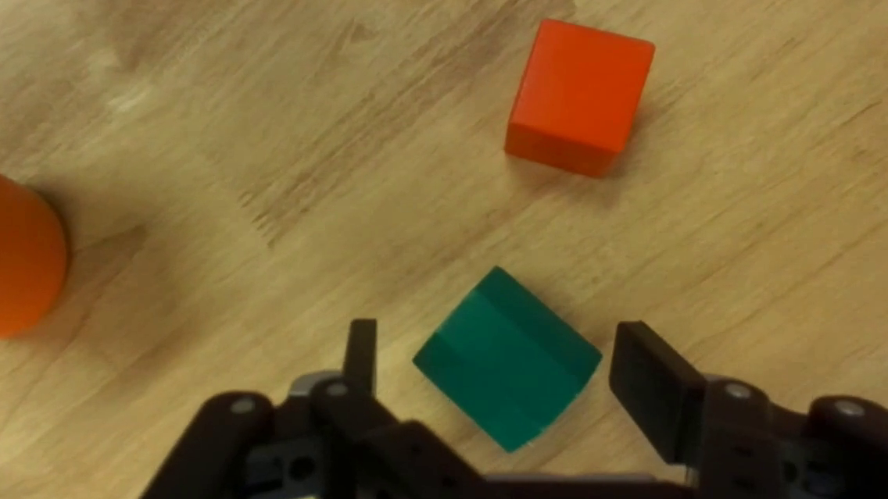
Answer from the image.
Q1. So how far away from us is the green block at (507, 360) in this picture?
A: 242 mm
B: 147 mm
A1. B: 147 mm

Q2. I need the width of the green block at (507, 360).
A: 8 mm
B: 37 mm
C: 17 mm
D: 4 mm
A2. B: 37 mm

